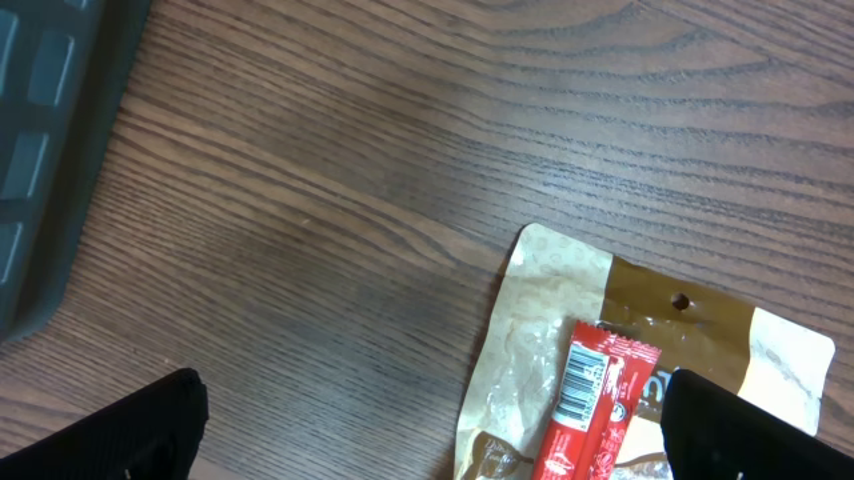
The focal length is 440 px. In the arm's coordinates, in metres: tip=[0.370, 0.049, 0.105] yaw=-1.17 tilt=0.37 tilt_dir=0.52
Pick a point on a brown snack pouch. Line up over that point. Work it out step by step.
Brown snack pouch: at (570, 284)
Where the gripper would land: (437, 290)
Gap right in the image ≈ 0.060 m
Gap up in the image ≈ 0.005 m
Image right, in the arm's axes = (cos(yaw), sin(yaw)) = (cos(-1.17), sin(-1.17)) = (0.390, -0.921)
Image up, in the arm's axes = (-sin(yaw), cos(yaw)) = (0.921, 0.390)
Move = gap right × image right + gap up × image up = 0.060 × (0.390, -0.921) + 0.005 × (0.921, 0.390) = (0.028, -0.053) m
Target = tip + move = (0.370, 0.049) + (0.028, -0.053) = (0.398, -0.004) m
Distance to move = √(0.028² + (-0.053)²) = 0.060 m
Lined up to begin with (within 0.02 m)? 0.060 ≥ 0.02, so no
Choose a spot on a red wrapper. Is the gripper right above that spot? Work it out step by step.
Red wrapper: at (611, 360)
Where the gripper would land: (437, 290)
Gap right in the image ≈ 0.071 m
Gap up in the image ≈ -0.020 m
Image right, in the arm's axes = (cos(yaw), sin(yaw)) = (cos(-1.17), sin(-1.17)) = (0.390, -0.921)
Image up, in the arm's axes = (-sin(yaw), cos(yaw)) = (0.921, 0.390)
Move = gap right × image right + gap up × image up = 0.071 × (0.390, -0.921) + (-0.020) × (0.921, 0.390) = (0.009, -0.073) m
Target = tip + move = (0.370, 0.049) + (0.009, -0.073) = (0.379, -0.024) m
Distance to move = √(0.009² + (-0.073)²) = 0.074 m
Lined up (within 0.02 m)? 0.074 ≥ 0.02, so no
